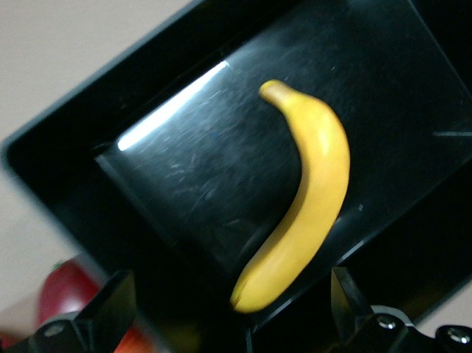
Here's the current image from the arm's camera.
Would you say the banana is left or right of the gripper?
Right, judging by the image.
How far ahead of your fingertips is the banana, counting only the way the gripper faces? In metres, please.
Estimated 0.097 m.
